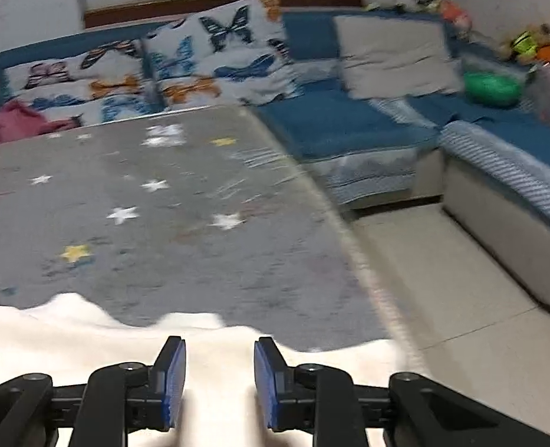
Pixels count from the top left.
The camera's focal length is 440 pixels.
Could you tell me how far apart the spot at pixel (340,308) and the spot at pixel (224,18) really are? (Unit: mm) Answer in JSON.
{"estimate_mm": 1713}
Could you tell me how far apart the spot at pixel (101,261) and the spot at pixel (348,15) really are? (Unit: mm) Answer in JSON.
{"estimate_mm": 1945}
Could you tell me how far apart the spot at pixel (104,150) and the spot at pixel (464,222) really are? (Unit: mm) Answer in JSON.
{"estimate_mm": 1349}
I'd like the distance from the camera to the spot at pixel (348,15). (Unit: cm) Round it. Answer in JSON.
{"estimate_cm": 188}
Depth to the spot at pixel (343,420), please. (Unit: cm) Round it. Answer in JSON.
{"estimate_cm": 7}
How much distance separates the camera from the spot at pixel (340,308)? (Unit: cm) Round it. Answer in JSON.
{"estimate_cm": 24}
